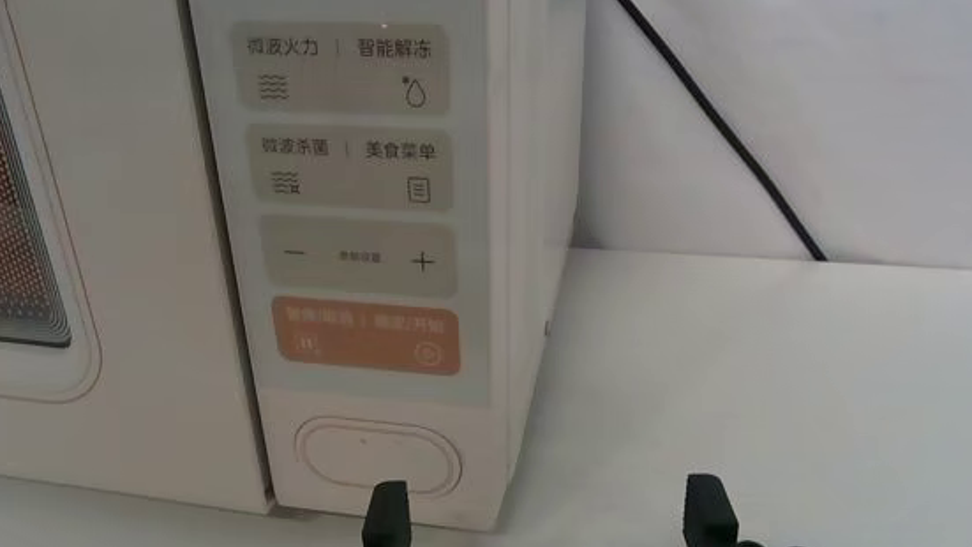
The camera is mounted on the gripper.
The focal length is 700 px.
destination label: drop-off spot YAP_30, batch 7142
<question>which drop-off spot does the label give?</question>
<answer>the label gives drop-off spot YAP_30.</answer>
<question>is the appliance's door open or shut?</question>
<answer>it's shut</answer>
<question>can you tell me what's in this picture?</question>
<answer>it's a close-up of a pale microwave's control panel with chinese labels and an orange button, with a black cable against the wall behind and two dark gripper tips at the bottom.</answer>
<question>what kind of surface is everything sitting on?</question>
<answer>a plain white surface</answer>
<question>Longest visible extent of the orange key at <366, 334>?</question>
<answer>5.8 cm</answer>
